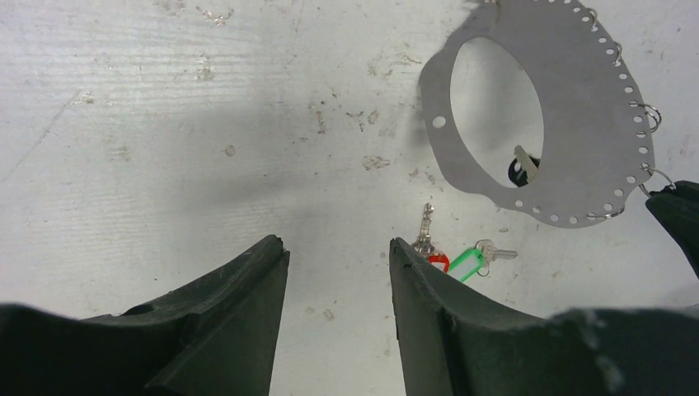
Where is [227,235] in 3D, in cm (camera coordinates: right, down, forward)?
(-7.9, 2.2, 23.6)

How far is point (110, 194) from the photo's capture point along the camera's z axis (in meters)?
0.20

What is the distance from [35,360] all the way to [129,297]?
219mm

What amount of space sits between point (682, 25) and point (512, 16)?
0.24 metres

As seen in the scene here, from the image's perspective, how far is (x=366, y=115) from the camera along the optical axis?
25.0cm

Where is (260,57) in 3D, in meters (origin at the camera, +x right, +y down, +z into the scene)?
(-0.053, -0.088, 0.216)

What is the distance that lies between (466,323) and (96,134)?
217 millimetres

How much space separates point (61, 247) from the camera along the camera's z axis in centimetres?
20.3

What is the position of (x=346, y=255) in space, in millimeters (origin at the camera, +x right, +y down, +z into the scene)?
(-1, 40, 272)

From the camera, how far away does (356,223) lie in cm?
26.8

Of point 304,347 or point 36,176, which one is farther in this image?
point 304,347

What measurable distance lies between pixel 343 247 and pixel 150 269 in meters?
0.13

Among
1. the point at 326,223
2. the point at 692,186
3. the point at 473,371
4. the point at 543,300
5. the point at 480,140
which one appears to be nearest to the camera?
the point at 473,371

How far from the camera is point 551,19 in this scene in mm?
221

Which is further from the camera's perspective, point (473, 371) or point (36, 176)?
point (36, 176)

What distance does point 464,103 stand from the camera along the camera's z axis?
276 millimetres

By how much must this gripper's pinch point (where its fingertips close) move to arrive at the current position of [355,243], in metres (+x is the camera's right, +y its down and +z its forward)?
(0.011, 0.015, 0.123)

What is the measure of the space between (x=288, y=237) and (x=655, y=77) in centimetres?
38.8

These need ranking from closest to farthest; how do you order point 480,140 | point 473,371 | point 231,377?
point 473,371
point 231,377
point 480,140

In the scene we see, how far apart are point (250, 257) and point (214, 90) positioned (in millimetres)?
138

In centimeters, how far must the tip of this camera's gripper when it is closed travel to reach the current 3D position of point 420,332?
7.2

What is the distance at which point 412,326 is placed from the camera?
0.304 feet

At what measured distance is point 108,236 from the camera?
8.28 inches

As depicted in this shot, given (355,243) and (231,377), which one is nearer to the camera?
(231,377)

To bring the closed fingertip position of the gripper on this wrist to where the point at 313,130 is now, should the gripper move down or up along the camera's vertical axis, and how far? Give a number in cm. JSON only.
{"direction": "up", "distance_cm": 6.5}

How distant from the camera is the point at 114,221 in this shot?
8.26 inches

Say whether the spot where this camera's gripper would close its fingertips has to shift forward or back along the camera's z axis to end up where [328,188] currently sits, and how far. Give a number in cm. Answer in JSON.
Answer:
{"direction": "forward", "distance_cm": 10.4}
